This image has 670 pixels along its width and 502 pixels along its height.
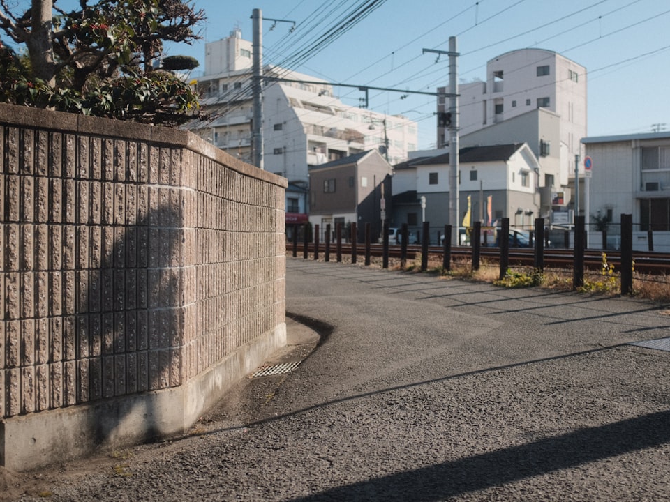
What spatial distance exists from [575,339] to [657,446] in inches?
133

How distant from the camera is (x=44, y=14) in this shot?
5.25 meters

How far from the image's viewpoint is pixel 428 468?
11.7 ft

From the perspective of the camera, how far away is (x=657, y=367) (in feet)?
18.0

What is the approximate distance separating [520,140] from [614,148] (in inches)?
743

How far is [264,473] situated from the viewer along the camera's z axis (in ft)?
11.8

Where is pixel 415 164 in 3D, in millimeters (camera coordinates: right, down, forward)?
(6617, -7126, 52731)

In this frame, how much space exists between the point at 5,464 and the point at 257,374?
2.99 metres

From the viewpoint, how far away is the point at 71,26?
5.19 metres

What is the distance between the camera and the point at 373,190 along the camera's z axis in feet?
181

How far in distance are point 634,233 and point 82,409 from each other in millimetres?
32365

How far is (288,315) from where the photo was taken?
1045cm

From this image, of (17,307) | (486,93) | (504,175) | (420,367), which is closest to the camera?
(17,307)

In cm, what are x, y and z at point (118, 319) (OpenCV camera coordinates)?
(-135, 43, 405)

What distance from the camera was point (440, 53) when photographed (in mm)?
23882

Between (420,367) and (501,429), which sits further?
(420,367)

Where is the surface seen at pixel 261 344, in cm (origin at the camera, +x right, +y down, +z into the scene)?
(-77, 98, 678)

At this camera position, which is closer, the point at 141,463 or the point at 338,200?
the point at 141,463

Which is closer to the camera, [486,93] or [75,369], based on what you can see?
[75,369]

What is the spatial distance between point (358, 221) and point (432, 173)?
24.8ft

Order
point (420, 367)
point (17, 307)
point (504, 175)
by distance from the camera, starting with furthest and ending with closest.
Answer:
point (504, 175), point (420, 367), point (17, 307)

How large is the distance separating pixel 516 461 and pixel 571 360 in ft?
8.77

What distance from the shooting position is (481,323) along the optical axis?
8425 millimetres
